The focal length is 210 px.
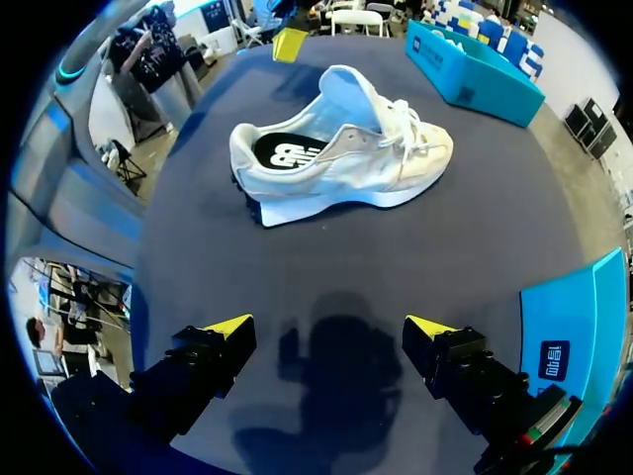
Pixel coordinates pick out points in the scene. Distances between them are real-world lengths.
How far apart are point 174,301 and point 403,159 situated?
0.36 meters

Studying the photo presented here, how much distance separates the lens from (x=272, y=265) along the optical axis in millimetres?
243

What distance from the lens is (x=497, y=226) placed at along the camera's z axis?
24.0cm

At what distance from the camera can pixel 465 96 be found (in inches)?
11.85

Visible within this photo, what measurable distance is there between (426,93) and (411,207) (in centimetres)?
33.2

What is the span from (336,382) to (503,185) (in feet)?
1.32

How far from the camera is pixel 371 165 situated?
0.20 m

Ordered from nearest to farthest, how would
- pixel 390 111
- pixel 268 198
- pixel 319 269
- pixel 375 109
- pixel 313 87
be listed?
pixel 375 109, pixel 390 111, pixel 268 198, pixel 319 269, pixel 313 87

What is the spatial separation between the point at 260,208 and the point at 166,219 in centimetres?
19.6

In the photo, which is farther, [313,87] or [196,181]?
[313,87]

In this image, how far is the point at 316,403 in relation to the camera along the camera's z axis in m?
0.19

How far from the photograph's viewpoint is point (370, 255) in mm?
240

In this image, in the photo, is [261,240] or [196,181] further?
[196,181]

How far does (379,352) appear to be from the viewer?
0.20 m

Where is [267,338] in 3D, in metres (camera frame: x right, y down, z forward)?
(-0.073, 0.110, 0.215)

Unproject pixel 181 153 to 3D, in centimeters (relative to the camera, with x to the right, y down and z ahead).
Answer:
(-31.9, -19.2, 33.1)

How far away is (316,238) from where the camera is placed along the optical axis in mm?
251

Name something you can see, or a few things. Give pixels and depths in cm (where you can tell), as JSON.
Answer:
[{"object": "blue shoebox", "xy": [585, 301]}, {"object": "shoe", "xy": [397, 163], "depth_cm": 21.1}, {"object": "small dark label", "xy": [555, 360]}]
